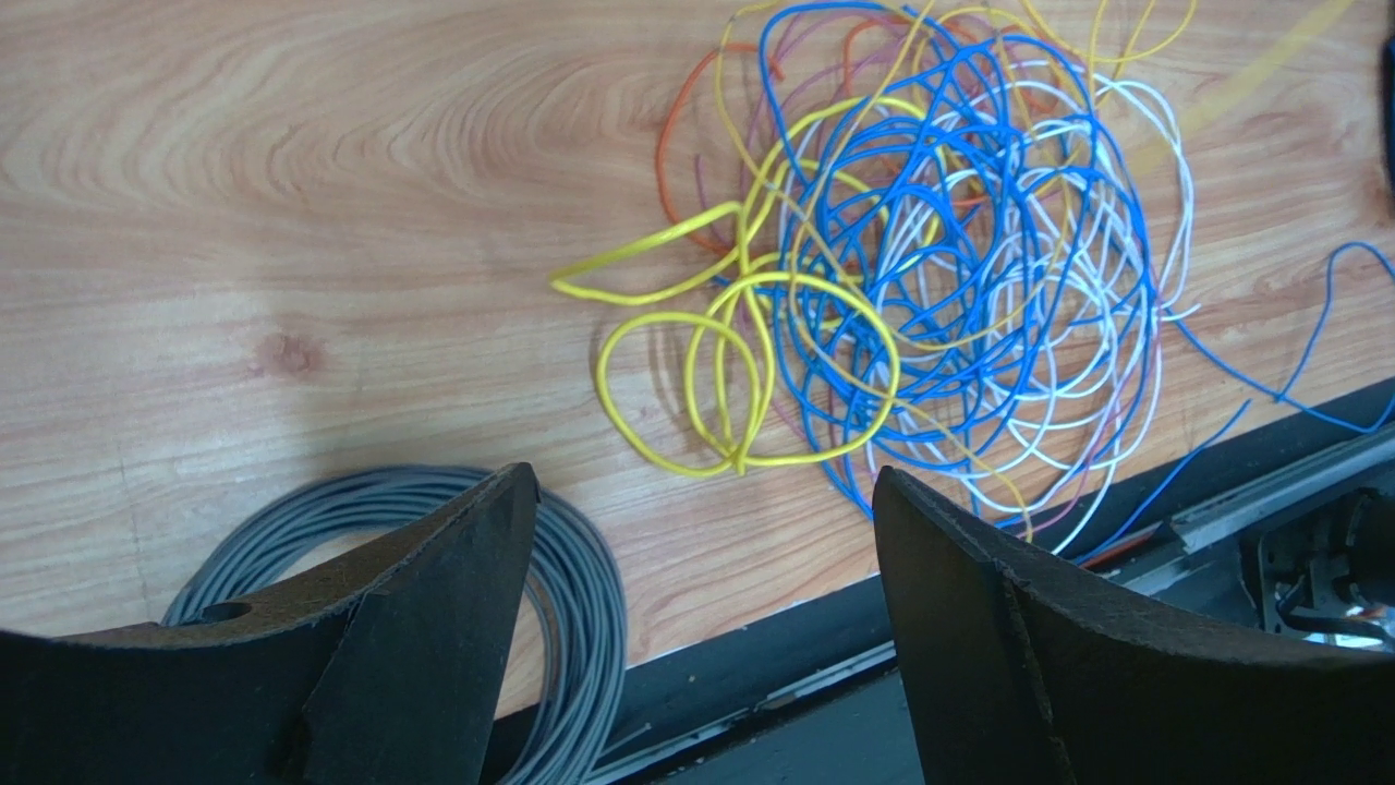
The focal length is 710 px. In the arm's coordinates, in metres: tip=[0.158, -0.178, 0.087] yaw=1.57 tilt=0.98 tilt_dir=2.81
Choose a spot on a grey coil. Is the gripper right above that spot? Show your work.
Grey coil: pixel (371, 499)
Where the gripper would land: (594, 466)
Error right in the picture: about -0.063 m
Error up in the picture: about -0.007 m
Picture right, in the arm's axes = (cos(yaw), sin(yaw)) = (cos(1.57), sin(1.57)) = (0.001, 1.000)
Picture up, in the arm's axes = (-sin(yaw), cos(yaw)) = (-1.000, 0.001)
Move = error right * picture right + error up * picture up = -0.063 * (0.001, 1.000) + (-0.007) * (-1.000, 0.001) = (0.007, -0.063) m
Goal = tip + move = (0.158, -0.178) + (0.007, -0.063) = (0.165, -0.241) m
Length of the move = sqrt(0.007^2 + (-0.063)^2) = 0.063 m
Lined up (within 0.02 m)? 0.063 >= 0.02, so no
